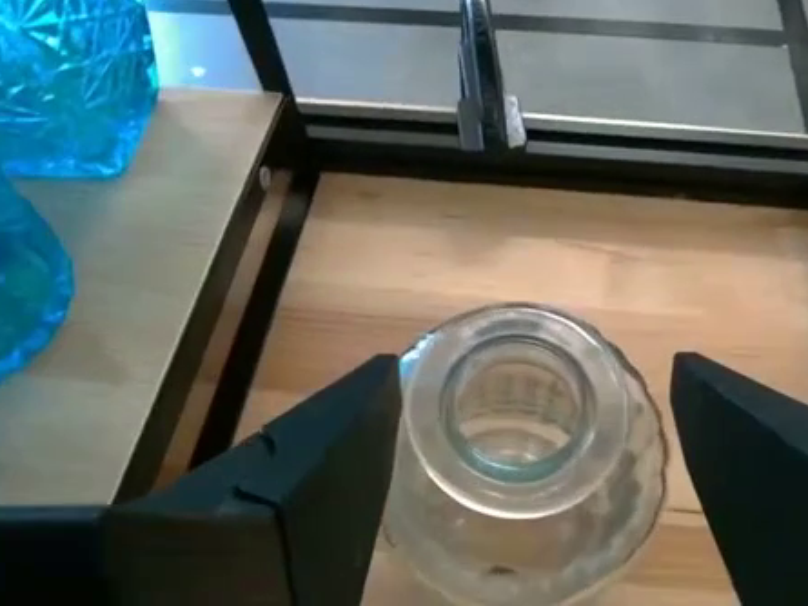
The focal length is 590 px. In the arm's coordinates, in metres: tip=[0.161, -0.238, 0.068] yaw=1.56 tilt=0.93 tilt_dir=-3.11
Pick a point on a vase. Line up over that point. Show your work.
Vase: pixel (20, 35)
Where the gripper would land: (539, 383)
Gap right in the image ≈ -0.130 m
Gap up in the image ≈ 0.091 m
Image right, in the arm's axes = (cos(yaw), sin(yaw)) = (cos(1.56), sin(1.56)) = (0.011, 1.000)
Image up, in the arm's axes = (-sin(yaw), cos(yaw)) = (-1.000, 0.011)
Move = gap right × image right + gap up × image up = -0.130 × (0.011, 1.000) + 0.091 × (-1.000, 0.011) = (-0.092, -0.129) m
Goal = tip + move = (0.161, -0.238) + (-0.092, -0.129) = (0.069, -0.367) m
Distance to move = √((-0.092)² + (-0.129)²) = 0.158 m
Lined up already (within 0.02 m)? 0.158 ≥ 0.02, so no
